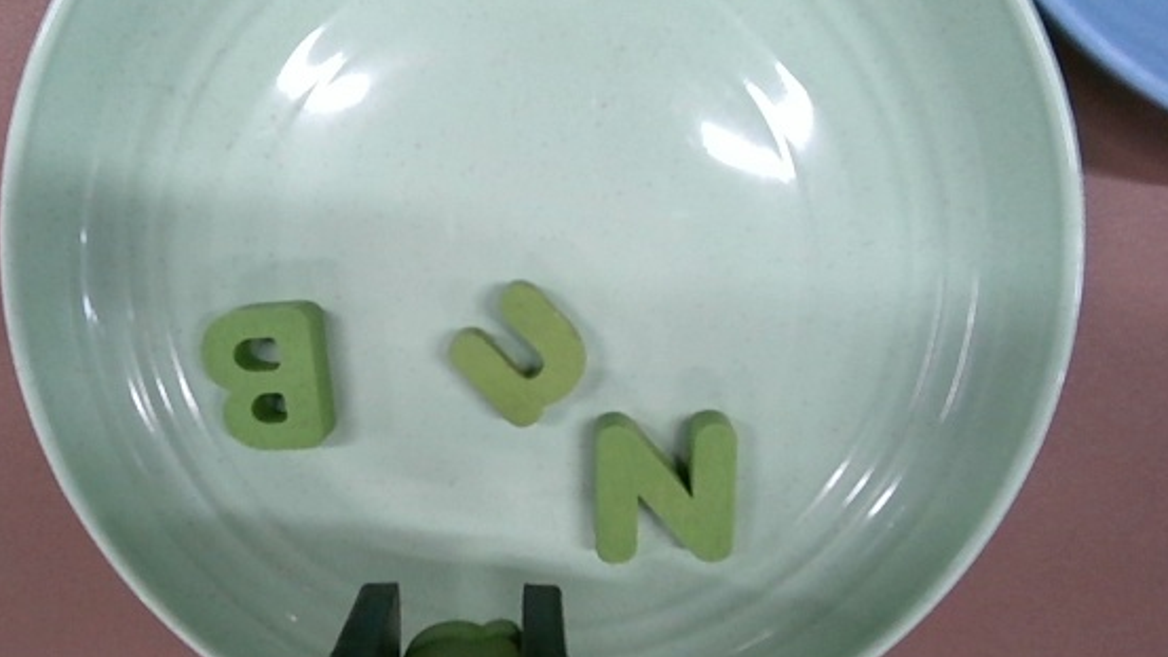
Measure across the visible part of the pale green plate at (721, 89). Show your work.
True size ≈ 19.6 cm
Edge pixels: (5, 275), (1080, 275)
Size in the image = 1080 − 5 = 1075 px
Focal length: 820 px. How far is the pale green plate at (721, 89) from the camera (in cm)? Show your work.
Distance from the camera = focal length × true size ÷ size in the image = 820 × 19.6 ÷ 1075 = 15.0 cm
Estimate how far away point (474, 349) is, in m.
0.168
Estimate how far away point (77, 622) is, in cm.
20.1
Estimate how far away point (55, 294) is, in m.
0.161
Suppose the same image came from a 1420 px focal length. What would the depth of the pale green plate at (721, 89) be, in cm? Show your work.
Distance from the camera = focal length × true size ÷ size in the image = 1420 × 19.6 ÷ 1075 = 25.9 cm
